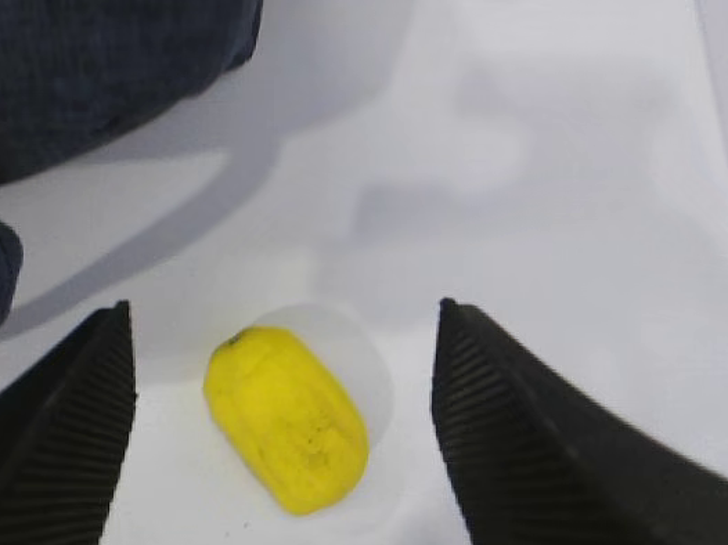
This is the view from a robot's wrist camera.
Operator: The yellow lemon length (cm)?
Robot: Looks like 6.4cm.
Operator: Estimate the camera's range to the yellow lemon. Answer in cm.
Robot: Roughly 22.3cm.
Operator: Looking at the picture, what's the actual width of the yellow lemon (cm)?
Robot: 4.0cm
